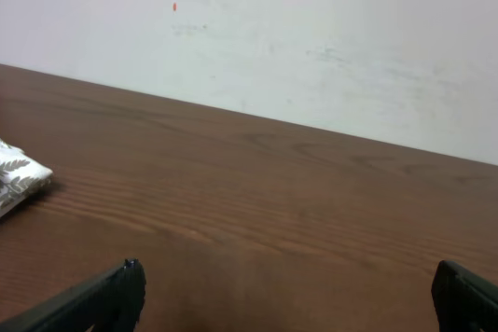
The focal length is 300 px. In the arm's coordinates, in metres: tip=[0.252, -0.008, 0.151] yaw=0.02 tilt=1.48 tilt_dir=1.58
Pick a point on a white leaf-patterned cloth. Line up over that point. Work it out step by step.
White leaf-patterned cloth: at (6, 177)
Going straight down, the gripper lands: below the picture
Gap right in the picture ≈ -0.231 m
Gap up in the picture ≈ 0.161 m
Picture right, in the arm's axes = (cos(yaw), sin(yaw)) = (cos(0.02), sin(0.02)) = (1.000, 0.020)
Picture up, in the arm's axes = (-sin(yaw), cos(yaw)) = (-0.020, 1.000)
Move = gap right × picture right + gap up × picture up = -0.231 × (1.000, 0.020) + 0.161 × (-0.020, 1.000) = (-0.234, 0.156) m
Goal = tip + move = (0.252, -0.008) + (-0.234, 0.156) = (0.018, 0.148) m
Length of the move = √((-0.234)² + 0.156²) = 0.281 m
Lined up before the move (within 0.02 m)? 0.281 ≥ 0.02, so no
